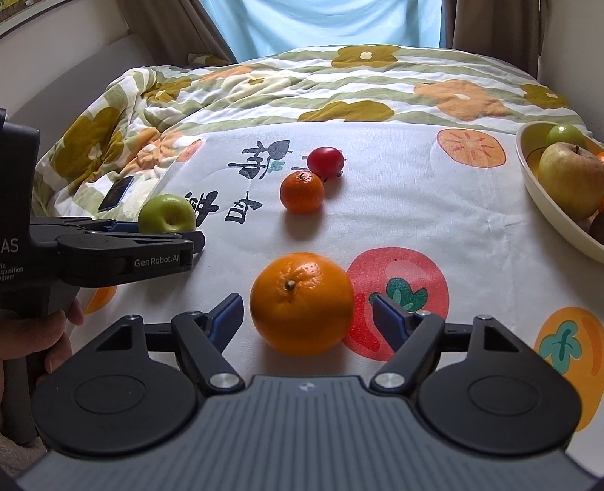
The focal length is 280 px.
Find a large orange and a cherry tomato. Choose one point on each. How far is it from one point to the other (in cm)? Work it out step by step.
Large orange: at (302, 295), depth ≈ 12.0 cm
Cherry tomato: at (325, 161), depth ≈ 24.7 cm
Offset across the image ≈ 9.4 cm
Depth offset = 24.7 − 12.0 = 12.7 cm
Distance = √(offset across the image² + depth offset²) = √(9.4² + 12.7²) = 15.8 cm
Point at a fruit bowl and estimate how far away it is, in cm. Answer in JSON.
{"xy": [531, 135], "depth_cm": 21.7}
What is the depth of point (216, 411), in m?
0.046
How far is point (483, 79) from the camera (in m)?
0.716
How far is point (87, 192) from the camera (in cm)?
65.1
